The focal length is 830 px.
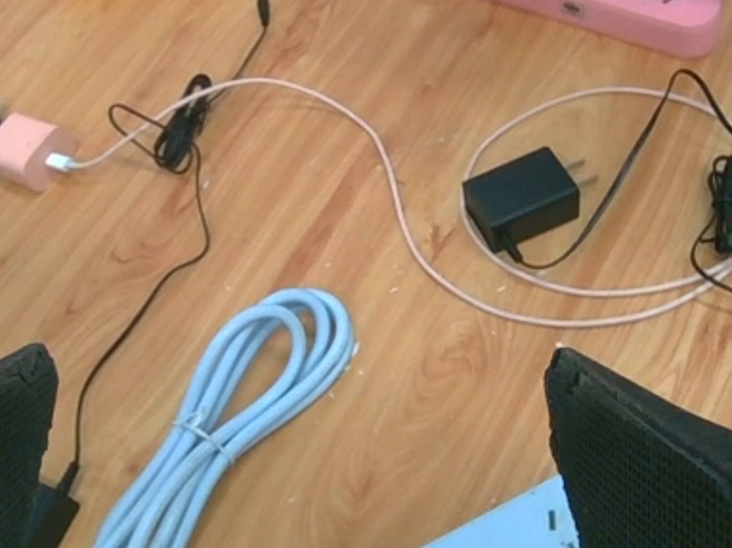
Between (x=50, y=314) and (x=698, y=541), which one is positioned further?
(x=50, y=314)

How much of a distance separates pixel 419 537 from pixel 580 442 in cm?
25.0

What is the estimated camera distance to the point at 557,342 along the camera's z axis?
401 mm

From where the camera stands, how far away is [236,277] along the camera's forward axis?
0.454 m

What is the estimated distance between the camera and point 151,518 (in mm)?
350

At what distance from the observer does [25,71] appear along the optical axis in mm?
585

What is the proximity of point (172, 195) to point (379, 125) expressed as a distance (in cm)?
13.2

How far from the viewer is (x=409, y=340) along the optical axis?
0.414m

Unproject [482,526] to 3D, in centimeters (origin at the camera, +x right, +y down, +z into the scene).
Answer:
(4.5, 10.0, 33.5)

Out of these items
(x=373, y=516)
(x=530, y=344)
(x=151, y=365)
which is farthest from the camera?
(x=151, y=365)

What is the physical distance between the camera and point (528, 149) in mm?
464

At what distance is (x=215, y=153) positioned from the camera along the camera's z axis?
19.91 inches

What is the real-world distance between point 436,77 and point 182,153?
0.163 metres

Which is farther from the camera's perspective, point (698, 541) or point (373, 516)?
point (373, 516)

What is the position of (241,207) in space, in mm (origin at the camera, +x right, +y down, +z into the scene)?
(-74, -39, 479)

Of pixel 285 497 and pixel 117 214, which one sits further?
pixel 117 214

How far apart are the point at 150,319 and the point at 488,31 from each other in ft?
0.892

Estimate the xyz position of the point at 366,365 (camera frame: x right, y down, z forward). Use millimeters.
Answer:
(-1, 45, 412)

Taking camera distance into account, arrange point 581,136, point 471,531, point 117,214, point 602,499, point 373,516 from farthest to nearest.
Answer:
point 117,214, point 581,136, point 373,516, point 471,531, point 602,499

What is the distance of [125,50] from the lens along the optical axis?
0.576 meters

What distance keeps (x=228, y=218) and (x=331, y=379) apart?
5.02 inches

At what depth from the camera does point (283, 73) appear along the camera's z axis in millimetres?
533

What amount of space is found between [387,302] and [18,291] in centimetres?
22.3
